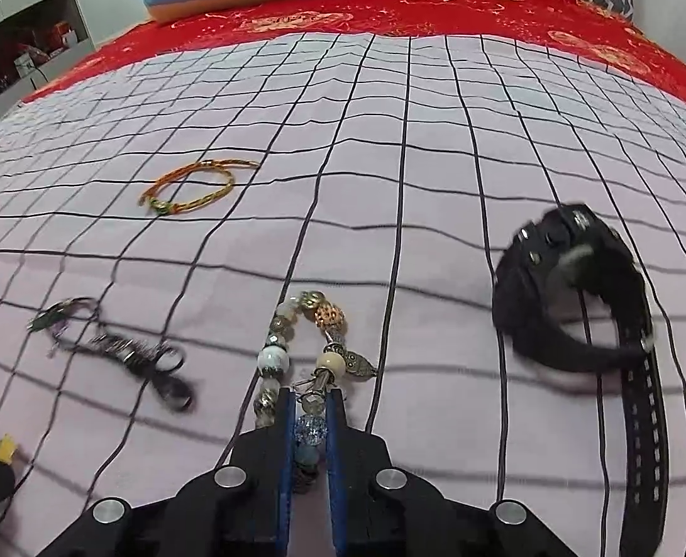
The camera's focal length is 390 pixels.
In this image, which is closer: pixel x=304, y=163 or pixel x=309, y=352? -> That's pixel x=309, y=352.
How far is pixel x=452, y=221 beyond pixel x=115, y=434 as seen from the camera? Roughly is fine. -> Around 7 cm, I think.
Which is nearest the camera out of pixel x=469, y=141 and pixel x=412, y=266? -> The closer one is pixel x=412, y=266.
